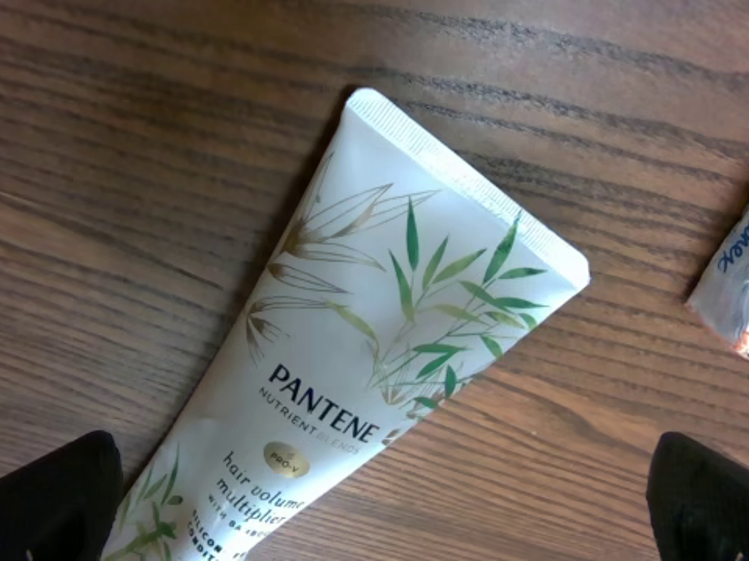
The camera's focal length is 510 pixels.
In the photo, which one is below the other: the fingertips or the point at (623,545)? the point at (623,545)
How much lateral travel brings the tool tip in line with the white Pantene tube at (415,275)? right by 11 millimeters
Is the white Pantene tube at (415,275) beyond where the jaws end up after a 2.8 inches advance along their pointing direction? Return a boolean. false
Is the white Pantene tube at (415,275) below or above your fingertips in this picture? above
